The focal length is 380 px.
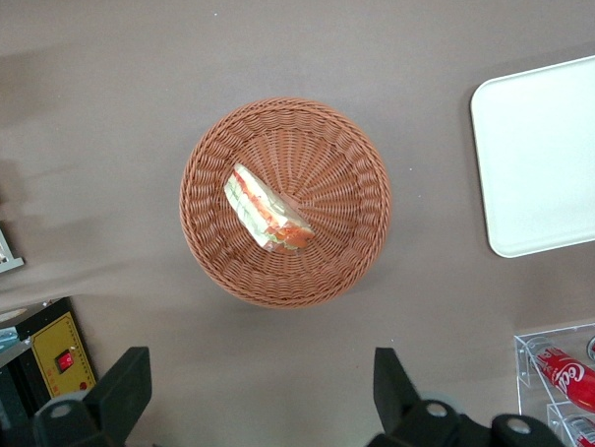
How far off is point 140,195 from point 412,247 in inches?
16.82

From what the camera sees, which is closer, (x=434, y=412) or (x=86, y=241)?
(x=434, y=412)

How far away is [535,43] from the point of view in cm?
54.3

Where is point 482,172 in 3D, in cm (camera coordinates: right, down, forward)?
(27.4, -7.5, 56.8)

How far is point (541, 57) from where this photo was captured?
1.790ft

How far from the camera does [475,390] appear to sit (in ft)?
2.065

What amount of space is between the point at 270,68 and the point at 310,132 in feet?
0.354

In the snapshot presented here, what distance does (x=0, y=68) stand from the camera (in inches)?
21.87

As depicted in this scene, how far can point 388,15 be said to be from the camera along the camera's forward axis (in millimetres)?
539

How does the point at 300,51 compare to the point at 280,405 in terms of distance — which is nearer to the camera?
the point at 300,51

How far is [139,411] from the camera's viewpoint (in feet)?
0.452

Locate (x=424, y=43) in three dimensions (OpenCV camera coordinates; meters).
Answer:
(0.180, -0.254, 0.544)

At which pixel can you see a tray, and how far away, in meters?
(548, 158), 0.566 meters

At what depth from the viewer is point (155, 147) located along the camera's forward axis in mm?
571

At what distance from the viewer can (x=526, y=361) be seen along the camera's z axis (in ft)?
2.036

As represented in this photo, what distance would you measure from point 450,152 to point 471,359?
0.339 meters

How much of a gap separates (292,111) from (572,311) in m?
0.540

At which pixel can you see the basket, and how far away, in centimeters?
(341, 168), 55.9 centimeters

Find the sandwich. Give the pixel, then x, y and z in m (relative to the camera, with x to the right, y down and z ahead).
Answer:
(267,210), at (-0.037, -0.016, 0.476)
